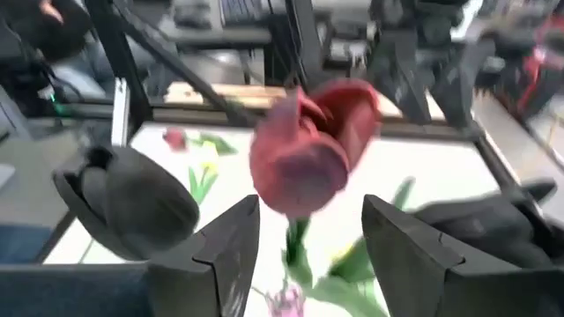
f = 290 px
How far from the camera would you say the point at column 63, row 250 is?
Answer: From where the picture was taken, the point at column 63, row 250 is about 39.9 cm away.
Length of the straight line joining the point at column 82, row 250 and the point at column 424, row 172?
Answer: The 3D distance between the point at column 82, row 250 and the point at column 424, row 172 comes to 58.3 cm.
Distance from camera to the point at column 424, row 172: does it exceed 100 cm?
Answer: No
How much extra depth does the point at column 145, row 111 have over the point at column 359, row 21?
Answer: Measured from the camera, the point at column 145, row 111 sits behind the point at column 359, row 21 by 36.5 cm.
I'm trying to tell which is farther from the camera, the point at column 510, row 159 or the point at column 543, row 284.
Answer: For the point at column 510, row 159 versus the point at column 543, row 284, the deeper object is the point at column 510, row 159.
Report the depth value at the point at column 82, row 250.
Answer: In camera coordinates, the point at column 82, row 250 has a depth of 40.1 cm.
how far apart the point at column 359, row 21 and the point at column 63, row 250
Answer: The point at column 359, row 21 and the point at column 63, row 250 are 47.7 cm apart.
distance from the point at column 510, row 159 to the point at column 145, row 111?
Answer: The vector from the point at column 510, row 159 to the point at column 145, row 111 has a length of 225.1 cm.
